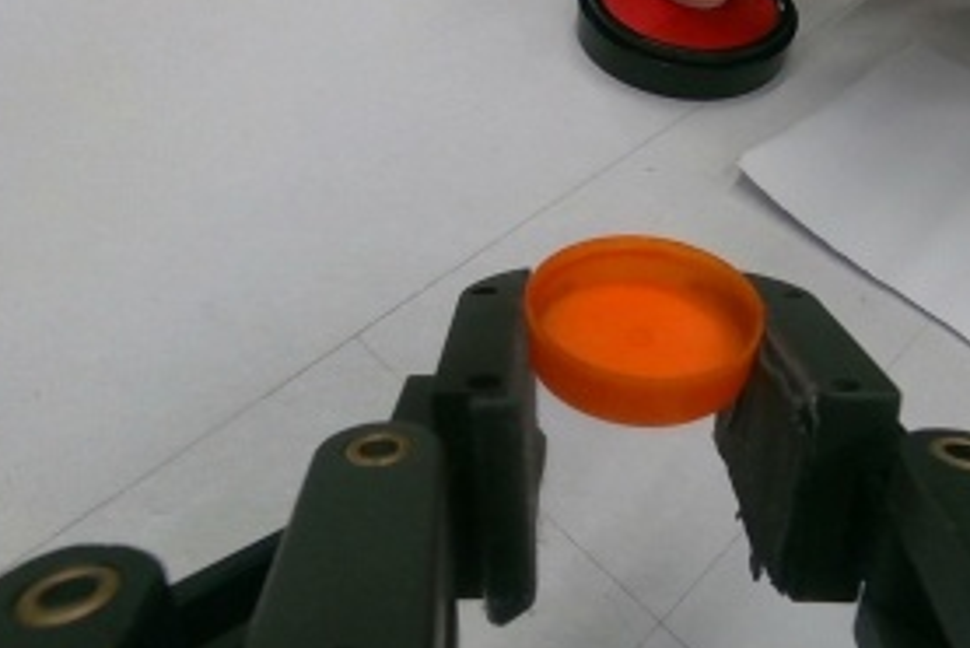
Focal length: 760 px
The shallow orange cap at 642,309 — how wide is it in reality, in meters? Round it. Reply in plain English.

The width across the shallow orange cap at 642,309 works out to 0.03 m.

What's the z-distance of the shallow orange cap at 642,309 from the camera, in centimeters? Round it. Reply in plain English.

The range from the camera to the shallow orange cap at 642,309 is 11 cm.

